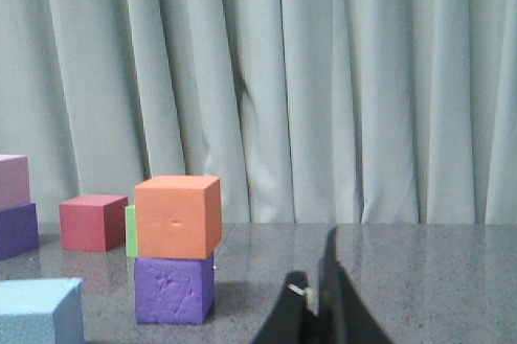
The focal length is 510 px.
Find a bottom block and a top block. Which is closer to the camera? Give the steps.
Bottom block: at (175, 290), depth ~ 45.0 cm
Top block: at (2, 175), depth ~ 62.0 cm
Compare the depths: 45.0 < 62.0
Answer: bottom block
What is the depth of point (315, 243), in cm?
69.7
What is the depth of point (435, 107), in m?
0.761
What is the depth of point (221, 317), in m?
0.471
